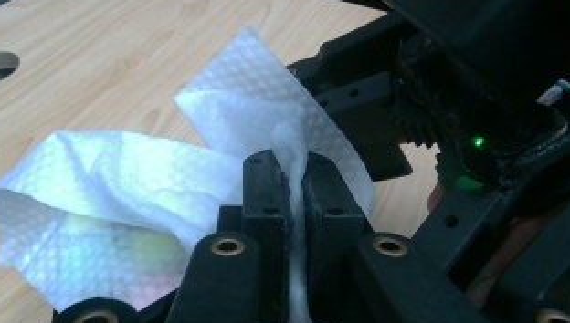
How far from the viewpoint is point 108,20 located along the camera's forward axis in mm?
378

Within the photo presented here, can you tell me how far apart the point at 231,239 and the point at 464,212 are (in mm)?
47

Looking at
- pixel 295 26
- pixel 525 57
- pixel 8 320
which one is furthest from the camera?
pixel 295 26

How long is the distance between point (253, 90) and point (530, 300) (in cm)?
9.3

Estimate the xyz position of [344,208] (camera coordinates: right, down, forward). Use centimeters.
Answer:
(1.3, 1.1, 9.2)

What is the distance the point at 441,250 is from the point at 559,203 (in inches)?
1.03

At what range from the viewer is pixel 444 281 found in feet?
0.24

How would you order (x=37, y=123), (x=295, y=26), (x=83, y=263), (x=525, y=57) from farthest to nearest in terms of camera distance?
(x=295, y=26)
(x=37, y=123)
(x=83, y=263)
(x=525, y=57)

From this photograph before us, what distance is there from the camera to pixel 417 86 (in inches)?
3.62

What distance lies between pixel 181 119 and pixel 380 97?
0.21m

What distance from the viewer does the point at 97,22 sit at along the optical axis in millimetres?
376

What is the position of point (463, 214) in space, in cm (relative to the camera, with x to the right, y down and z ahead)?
(3.3, 1.0, 7.7)

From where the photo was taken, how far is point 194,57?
1.123 ft

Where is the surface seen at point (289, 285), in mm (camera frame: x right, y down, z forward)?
(1, 31, 98)

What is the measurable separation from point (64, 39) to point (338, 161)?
1.114 feet

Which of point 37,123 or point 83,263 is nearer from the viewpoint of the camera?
point 83,263

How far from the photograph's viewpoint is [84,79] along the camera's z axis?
0.32 m

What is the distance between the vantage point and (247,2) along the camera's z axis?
40.8 centimetres

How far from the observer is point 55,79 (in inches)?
12.47

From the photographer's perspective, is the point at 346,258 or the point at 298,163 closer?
the point at 346,258

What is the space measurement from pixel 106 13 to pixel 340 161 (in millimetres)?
358

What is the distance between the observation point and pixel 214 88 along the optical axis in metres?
0.13
